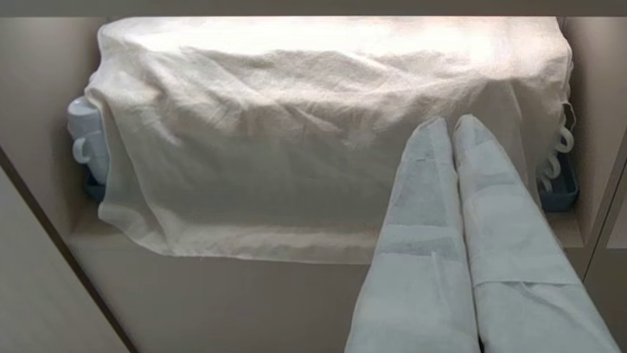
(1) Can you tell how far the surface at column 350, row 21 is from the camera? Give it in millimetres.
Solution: 905 millimeters.
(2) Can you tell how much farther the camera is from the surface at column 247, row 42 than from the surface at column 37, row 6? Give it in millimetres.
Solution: 272 millimeters.
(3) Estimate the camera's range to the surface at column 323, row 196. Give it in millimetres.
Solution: 880 millimeters.
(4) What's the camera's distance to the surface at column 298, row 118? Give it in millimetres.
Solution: 843 millimeters.
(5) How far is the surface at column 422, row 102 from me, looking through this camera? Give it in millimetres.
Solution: 800 millimeters.
